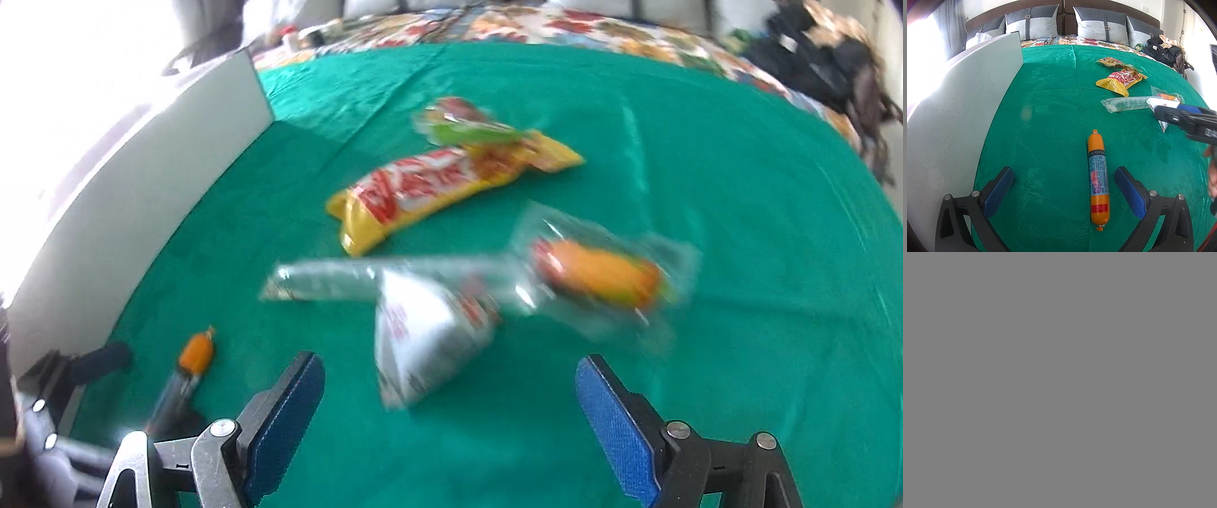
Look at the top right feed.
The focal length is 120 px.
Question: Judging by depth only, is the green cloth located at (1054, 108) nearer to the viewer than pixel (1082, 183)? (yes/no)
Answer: No.

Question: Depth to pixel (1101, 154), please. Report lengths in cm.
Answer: 10.7 cm.

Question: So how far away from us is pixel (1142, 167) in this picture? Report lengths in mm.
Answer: 110 mm.

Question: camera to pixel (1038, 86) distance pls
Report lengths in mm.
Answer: 199 mm.

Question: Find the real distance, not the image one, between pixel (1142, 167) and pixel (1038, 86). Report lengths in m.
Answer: 0.203 m.

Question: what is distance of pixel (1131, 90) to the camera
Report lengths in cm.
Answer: 19.9 cm.

